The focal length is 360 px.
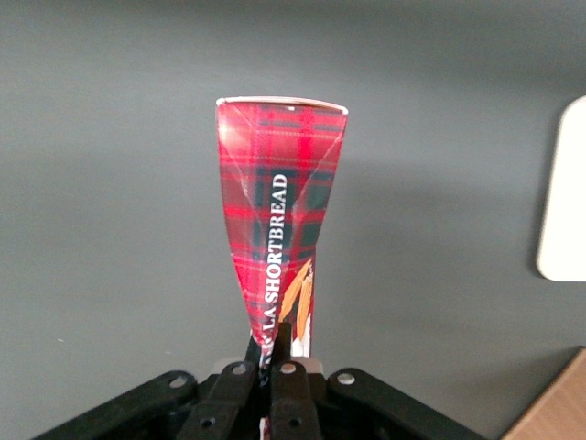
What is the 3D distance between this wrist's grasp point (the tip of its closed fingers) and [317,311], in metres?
0.430

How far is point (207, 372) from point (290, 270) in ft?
1.937

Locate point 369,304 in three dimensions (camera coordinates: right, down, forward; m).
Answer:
(0.119, 0.129, 0.572)

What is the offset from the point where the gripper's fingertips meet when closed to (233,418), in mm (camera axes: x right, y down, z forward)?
(-3, -5, -77)

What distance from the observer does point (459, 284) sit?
0.552m

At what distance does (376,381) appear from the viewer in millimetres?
109

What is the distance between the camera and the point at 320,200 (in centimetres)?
11.6

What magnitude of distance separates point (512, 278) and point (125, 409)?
587mm

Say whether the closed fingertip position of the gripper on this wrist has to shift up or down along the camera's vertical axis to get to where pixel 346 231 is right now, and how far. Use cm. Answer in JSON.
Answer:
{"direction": "up", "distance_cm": 4.2}

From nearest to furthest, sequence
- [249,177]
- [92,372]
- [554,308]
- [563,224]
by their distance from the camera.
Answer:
[249,177] < [563,224] < [554,308] < [92,372]

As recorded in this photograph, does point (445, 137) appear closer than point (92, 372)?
Yes

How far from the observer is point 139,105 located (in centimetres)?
51.1

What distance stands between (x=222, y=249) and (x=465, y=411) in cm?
50.3

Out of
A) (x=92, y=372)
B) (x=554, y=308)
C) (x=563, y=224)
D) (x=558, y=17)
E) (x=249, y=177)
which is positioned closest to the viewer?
(x=249, y=177)

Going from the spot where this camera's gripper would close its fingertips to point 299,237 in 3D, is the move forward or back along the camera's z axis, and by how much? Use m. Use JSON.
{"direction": "back", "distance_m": 0.046}

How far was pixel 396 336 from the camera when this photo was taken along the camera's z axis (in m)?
0.585

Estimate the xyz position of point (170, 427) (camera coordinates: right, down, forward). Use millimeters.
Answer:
(-38, 62, 109)

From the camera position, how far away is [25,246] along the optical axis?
585 millimetres

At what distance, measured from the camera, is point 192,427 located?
0.083 metres

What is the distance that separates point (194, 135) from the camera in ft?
1.696

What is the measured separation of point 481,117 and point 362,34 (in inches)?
7.75

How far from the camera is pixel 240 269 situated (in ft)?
0.396

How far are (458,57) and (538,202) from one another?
0.236m

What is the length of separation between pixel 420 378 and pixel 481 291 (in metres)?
0.183

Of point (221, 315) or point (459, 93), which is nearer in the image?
point (459, 93)

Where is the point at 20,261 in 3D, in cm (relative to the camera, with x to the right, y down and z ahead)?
(-46.2, 6.2, 59.3)
